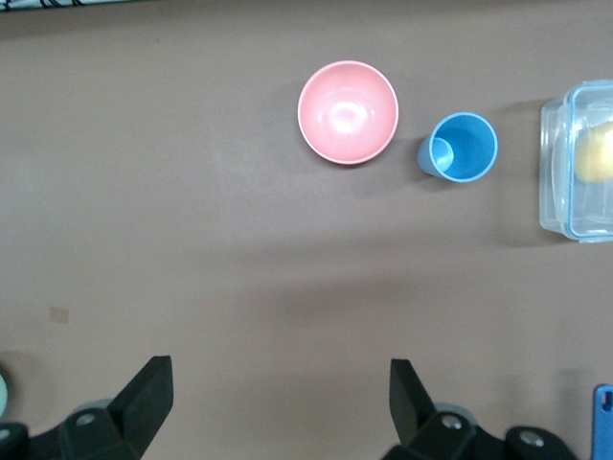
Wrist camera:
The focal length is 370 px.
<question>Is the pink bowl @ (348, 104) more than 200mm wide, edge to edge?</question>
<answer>No.</answer>
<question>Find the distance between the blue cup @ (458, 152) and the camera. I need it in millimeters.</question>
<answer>About 530mm.</answer>
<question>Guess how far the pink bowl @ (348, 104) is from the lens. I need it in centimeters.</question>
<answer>About 53.0cm.</answer>
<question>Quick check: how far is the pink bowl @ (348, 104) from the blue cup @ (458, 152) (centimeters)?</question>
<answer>About 17.2cm.</answer>
